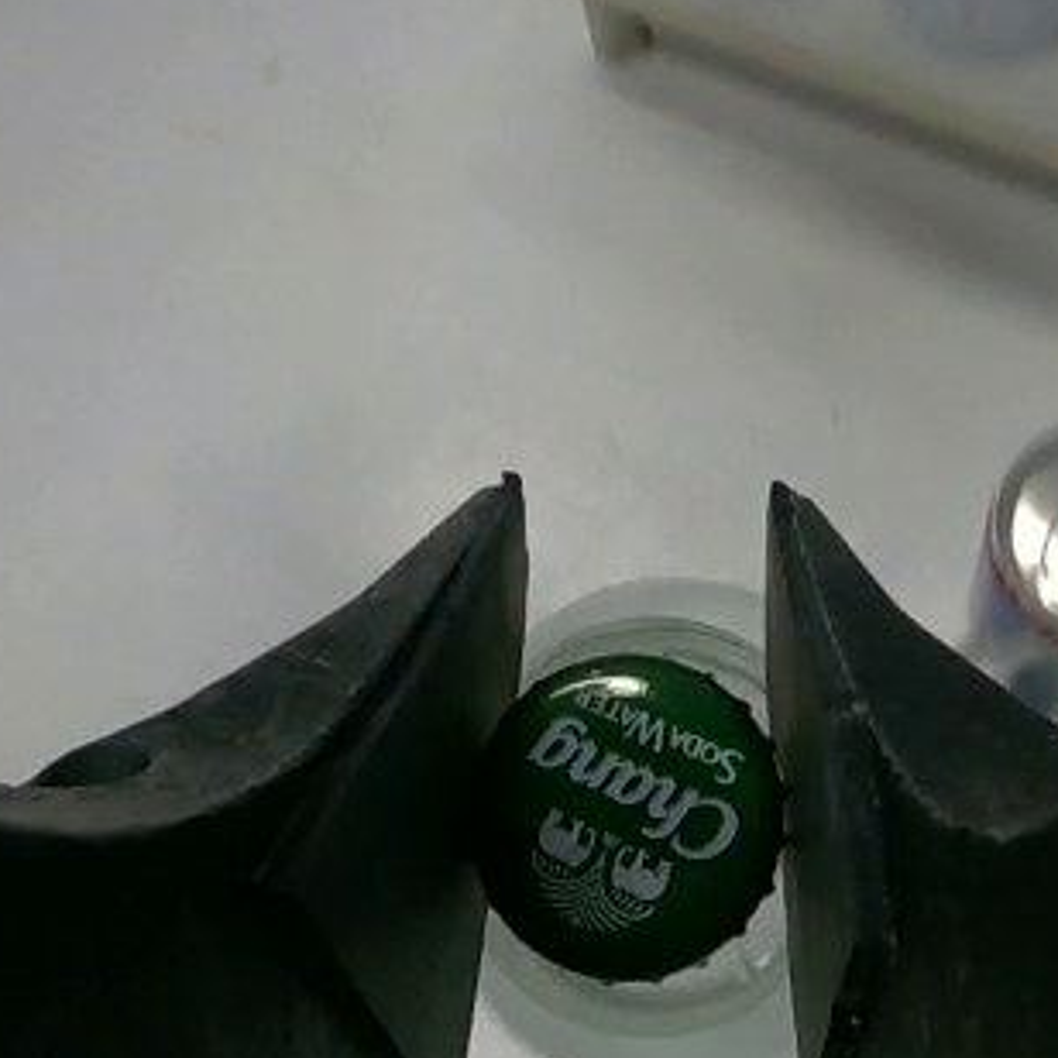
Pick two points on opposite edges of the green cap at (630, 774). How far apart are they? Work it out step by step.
Physical span ≈ 2.6 cm
Endpoints: (630, 654), (630, 980)
Apparent span = 980 − 654 = 326 px
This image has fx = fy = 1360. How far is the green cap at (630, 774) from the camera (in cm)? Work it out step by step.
Distance = focal length × physical span / apparent span = 1360 × 2.6 / 326 = 10.8 cm
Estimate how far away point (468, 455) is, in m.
0.467
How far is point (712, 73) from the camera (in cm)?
52.7
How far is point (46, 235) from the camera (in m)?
0.529
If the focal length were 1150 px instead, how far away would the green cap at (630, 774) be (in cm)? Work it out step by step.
Distance = focal length × physical span / apparent span = 1150 × 2.6 / 326 = 9.2 cm
